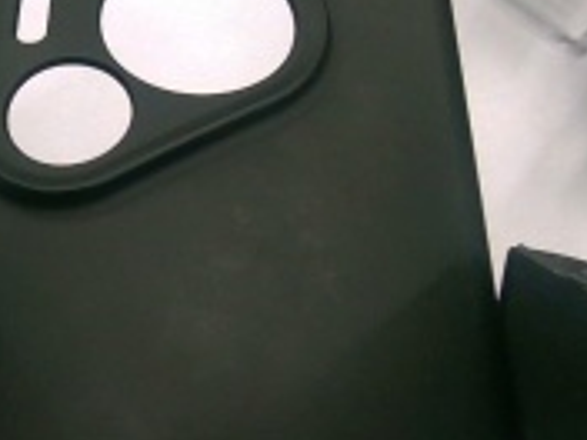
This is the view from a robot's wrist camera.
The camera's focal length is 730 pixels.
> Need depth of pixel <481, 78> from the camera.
That's 29.0 cm.
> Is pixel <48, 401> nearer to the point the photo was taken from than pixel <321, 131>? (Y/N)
Y.
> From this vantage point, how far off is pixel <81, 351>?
That's 8.0 cm.
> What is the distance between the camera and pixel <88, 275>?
Roughly 8.3 cm from the viewpoint.
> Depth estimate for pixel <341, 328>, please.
Maybe 8.7 cm.
